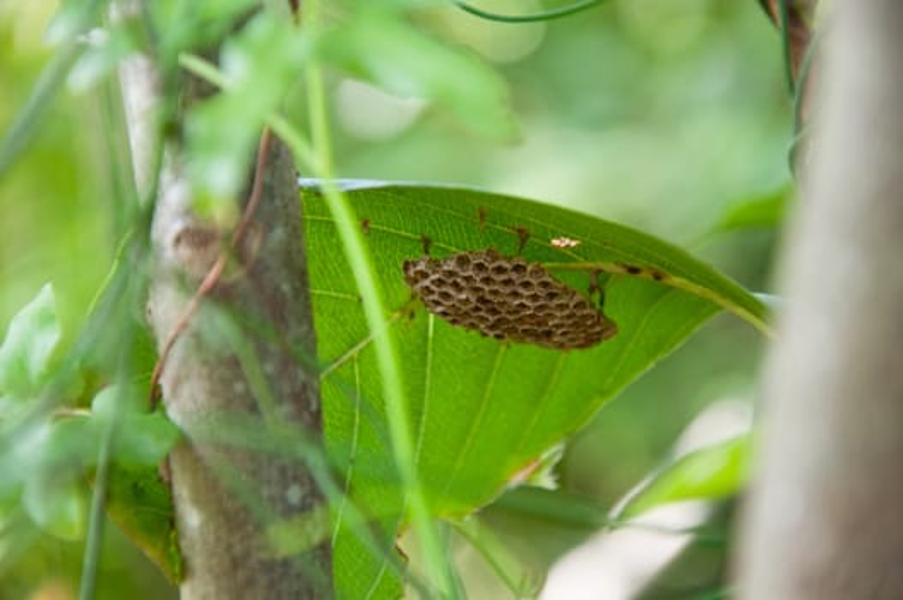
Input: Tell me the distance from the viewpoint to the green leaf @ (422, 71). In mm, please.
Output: Depth: 525 mm.
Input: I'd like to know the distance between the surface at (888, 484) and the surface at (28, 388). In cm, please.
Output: About 39.6 cm.
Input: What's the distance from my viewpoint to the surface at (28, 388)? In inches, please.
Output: It's about 30.7 in away.
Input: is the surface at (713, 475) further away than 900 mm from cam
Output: No.
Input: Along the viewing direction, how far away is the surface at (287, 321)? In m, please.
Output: Roughly 0.754 m.
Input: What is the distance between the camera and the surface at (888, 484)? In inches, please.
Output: Roughly 18.5 in.
